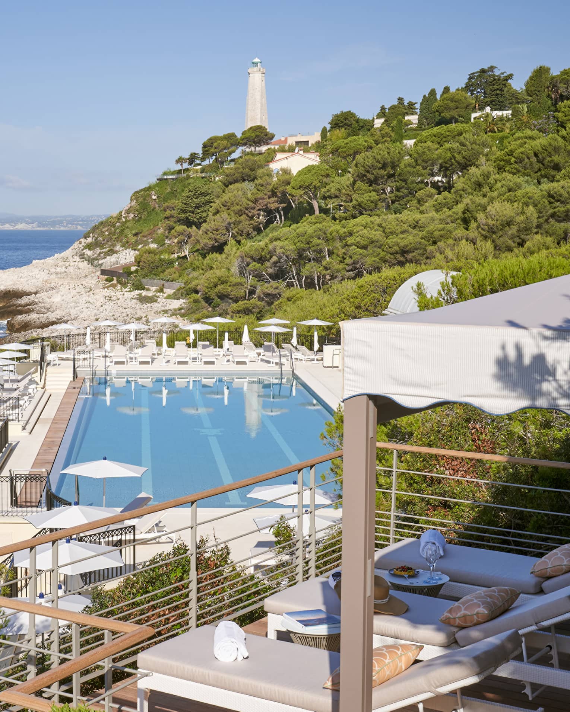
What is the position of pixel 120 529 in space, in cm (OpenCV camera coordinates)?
(-206, 217, 902)

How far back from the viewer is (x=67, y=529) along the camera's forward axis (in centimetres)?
289

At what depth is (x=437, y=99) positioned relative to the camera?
60.8m

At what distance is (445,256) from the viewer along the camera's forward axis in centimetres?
2684

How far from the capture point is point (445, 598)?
411 centimetres

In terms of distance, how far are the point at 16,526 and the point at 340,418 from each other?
15.9ft

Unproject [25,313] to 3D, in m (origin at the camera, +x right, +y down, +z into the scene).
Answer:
(-19.64, -3.25, 54.81)

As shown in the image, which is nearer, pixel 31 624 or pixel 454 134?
pixel 31 624

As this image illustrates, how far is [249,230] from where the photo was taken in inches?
1935

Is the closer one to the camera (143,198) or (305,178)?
(305,178)

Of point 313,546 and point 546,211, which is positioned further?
point 546,211

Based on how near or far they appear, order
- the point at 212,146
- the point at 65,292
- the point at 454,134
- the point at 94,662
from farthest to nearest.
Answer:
the point at 212,146
the point at 65,292
the point at 454,134
the point at 94,662

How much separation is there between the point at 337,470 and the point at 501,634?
249 inches

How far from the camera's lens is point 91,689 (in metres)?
3.92

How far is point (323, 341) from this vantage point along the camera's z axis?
25.9 m

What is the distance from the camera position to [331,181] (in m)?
44.0

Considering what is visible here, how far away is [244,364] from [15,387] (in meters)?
7.38

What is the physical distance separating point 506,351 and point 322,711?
1530 millimetres

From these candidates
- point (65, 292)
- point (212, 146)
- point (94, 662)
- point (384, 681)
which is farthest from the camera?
point (212, 146)

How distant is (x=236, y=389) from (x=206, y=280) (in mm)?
20561

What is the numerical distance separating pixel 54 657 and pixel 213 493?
1.02 meters

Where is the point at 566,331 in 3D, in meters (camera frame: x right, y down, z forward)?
(0.78, -0.07, 1.99)

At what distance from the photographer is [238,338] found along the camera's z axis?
91.1 feet
